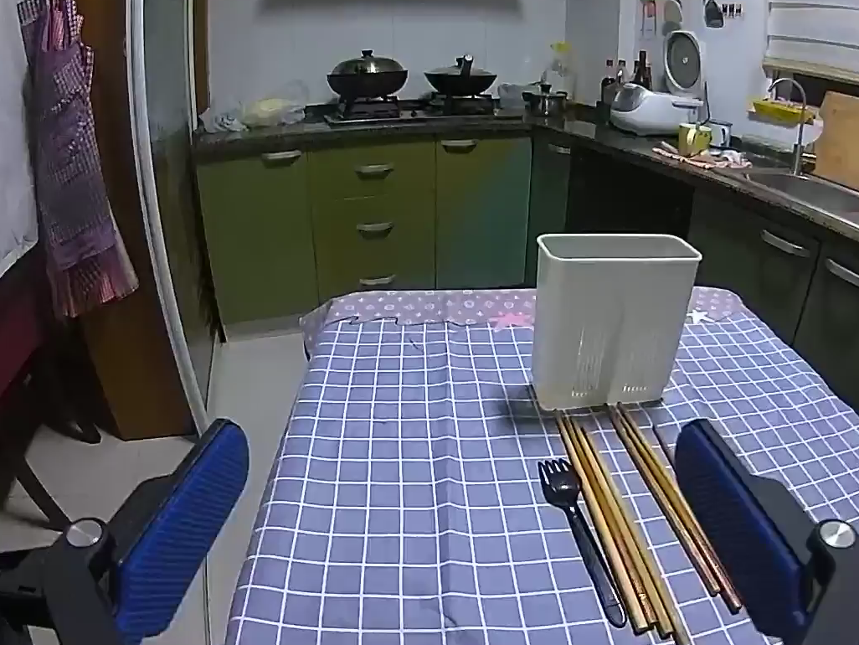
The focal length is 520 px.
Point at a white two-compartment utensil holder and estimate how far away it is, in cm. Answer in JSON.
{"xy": [611, 305], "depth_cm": 43.8}
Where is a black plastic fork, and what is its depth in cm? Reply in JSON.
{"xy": [559, 483], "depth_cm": 39.5}
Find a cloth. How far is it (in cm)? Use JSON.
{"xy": [420, 626], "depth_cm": 27.6}
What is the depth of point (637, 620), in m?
0.270
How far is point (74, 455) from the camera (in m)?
1.246
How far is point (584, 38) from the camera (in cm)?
229.5
